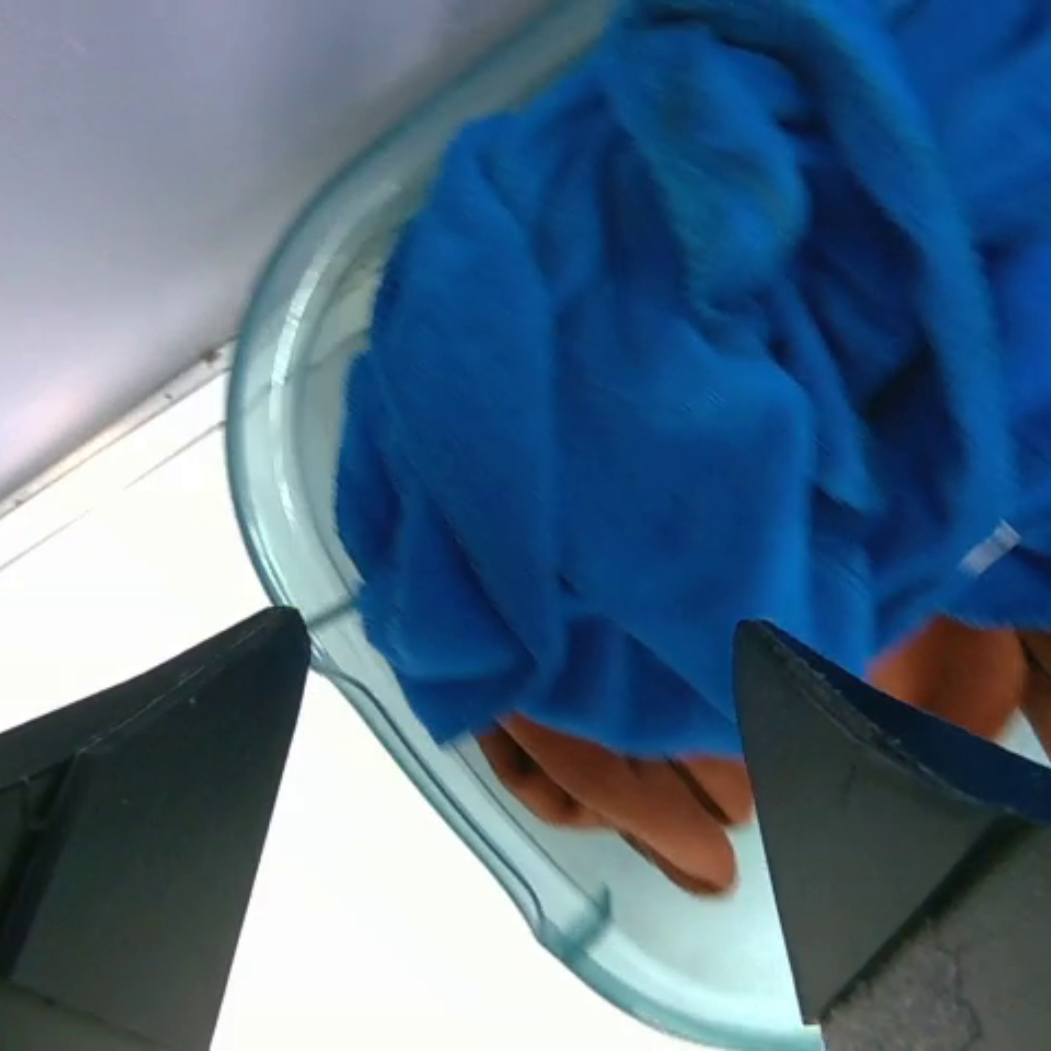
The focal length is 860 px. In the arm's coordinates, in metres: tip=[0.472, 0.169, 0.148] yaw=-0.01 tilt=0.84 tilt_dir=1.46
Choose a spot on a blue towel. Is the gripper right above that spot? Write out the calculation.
Blue towel: at (784, 318)
Going straight down, the gripper lands at: (514, 629)
Error right in the picture: about 0.055 m
Error up in the picture: about 0.060 m
Picture right, in the arm's axes = (cos(yaw), sin(yaw)) = (cos(-0.01), sin(-0.01)) = (1.000, -0.010)
Picture up, in the arm's axes = (-sin(yaw), cos(yaw)) = (0.010, 1.000)
Move = error right * picture right + error up * picture up = 0.055 * (1.000, -0.010) + 0.060 * (0.010, 1.000) = (0.056, 0.059) m
Goal = tip + move = (0.472, 0.169) + (0.056, 0.059) = (0.528, 0.228) m
Length of the move = sqrt(0.056^2 + 0.059^2) = 0.081 m
Lined up (within 0.02 m)? 0.081 >= 0.02, so no
